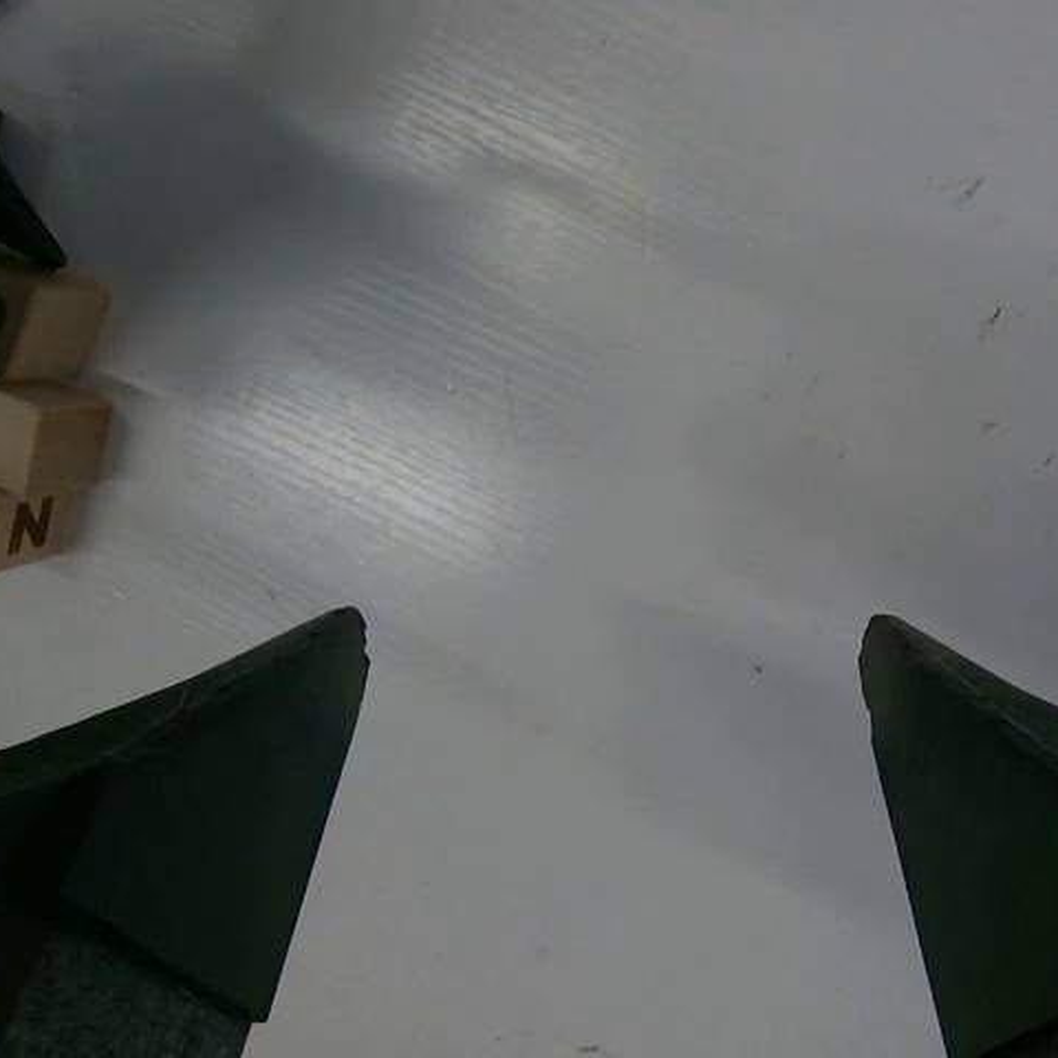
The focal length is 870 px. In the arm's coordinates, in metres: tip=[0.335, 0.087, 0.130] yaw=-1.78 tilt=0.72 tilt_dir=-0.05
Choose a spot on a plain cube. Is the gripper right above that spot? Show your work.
Plain cube: at (29, 439)
Going straight down, the gripper lands at: (683, 519)
Error right in the image ≈ -0.195 m
Error up in the image ≈ 0.025 m
Image right, in the arm's axes = (cos(yaw), sin(yaw)) = (cos(-1.78), sin(-1.78)) = (-0.208, -0.978)
Image up, in the arm's axes = (-sin(yaw), cos(yaw)) = (0.978, -0.208)
Move = error right * image right + error up * image up = -0.195 * (-0.208, -0.978) + 0.025 * (0.978, -0.208) = (0.065, 0.186) m
Target = tip + move = (0.335, 0.087) + (0.065, 0.186) = (0.400, 0.273) m
Distance to move = sqrt(0.065^2 + 0.186^2) = 0.197 m
Lined up (within 0.02 m)? 0.197 >= 0.02, so no
